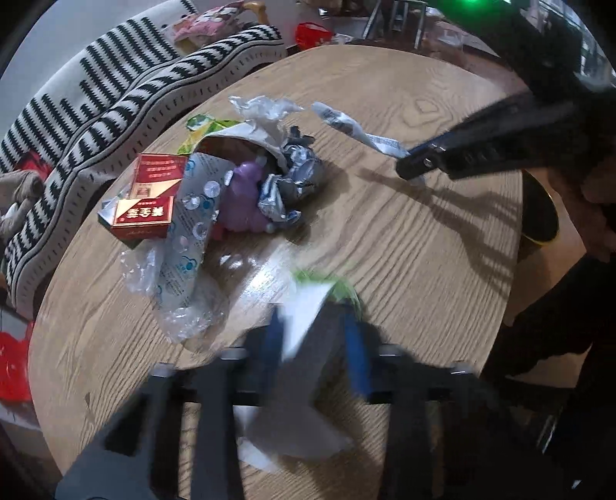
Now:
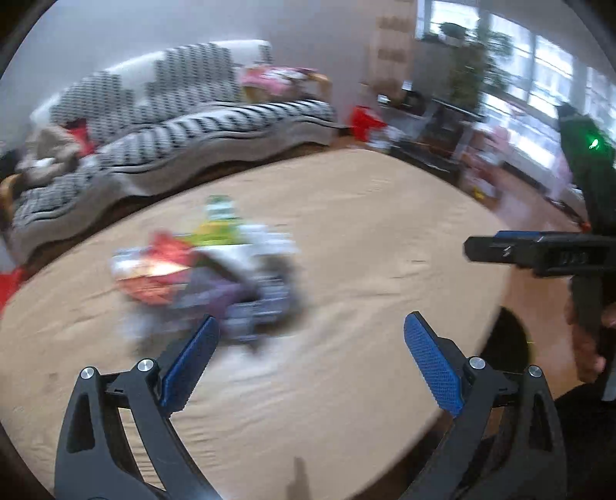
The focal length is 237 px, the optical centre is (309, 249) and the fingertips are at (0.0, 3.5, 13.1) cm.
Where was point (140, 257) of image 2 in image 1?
[130, 186]
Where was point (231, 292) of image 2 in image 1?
[252, 169]
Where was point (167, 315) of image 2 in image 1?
[175, 233]
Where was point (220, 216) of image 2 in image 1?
[208, 123]
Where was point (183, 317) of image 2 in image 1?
[193, 225]
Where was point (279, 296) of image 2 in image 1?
[308, 157]
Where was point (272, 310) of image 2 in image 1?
[308, 176]
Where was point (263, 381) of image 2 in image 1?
[328, 262]
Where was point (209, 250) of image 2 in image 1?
[208, 135]
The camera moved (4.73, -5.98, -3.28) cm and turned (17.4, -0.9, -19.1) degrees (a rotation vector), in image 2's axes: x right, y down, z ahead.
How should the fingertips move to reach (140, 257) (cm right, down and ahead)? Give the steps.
Same point in image 1: (130, 186)
Lens distortion: too large to triangulate
Depth by eye ≈ 21.1 cm
Right of the camera ≈ -18.4 cm
Down from the camera ≈ 0.9 cm
From the fingertips = (right, down, depth) − fingertips = (-18.4, 0.9, 21.1) − (0.0, 3.5, 13.1) = (-18.4, -2.6, 8.0) cm
Between the fingers? no
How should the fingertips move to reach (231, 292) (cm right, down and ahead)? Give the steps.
Same point in image 1: (252, 169)
Lens distortion: too large to triangulate
Depth by eye ≈ 21.8 cm
Right of the camera ≈ -7.5 cm
Down from the camera ≈ 4.1 cm
From the fingertips = (right, down, depth) − fingertips = (-7.5, 4.1, 21.8) − (0.0, 3.5, 13.1) = (-7.5, 0.6, 8.7) cm
Between the fingers? no
